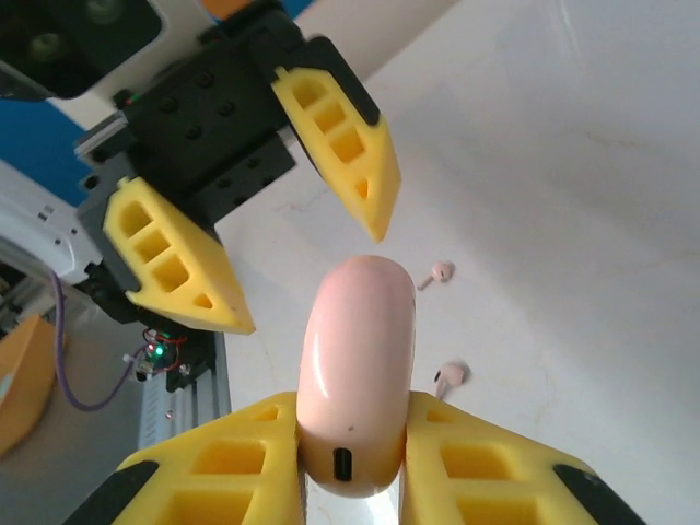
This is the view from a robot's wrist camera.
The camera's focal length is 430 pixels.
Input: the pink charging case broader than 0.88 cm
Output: Yes
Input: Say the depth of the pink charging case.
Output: 7.2 cm
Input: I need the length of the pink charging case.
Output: 4.4 cm
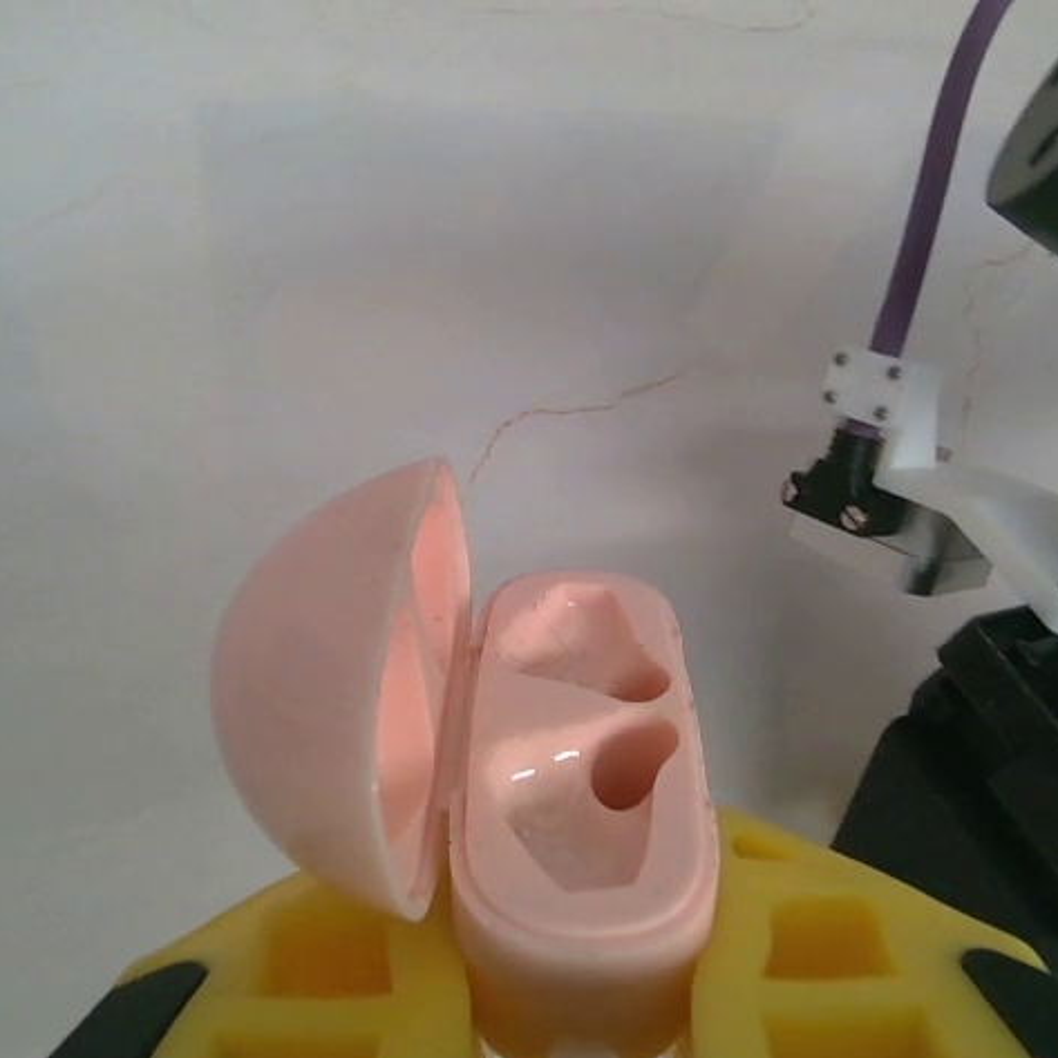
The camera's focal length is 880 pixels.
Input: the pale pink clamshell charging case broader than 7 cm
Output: No
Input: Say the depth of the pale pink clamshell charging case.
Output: 7.3 cm
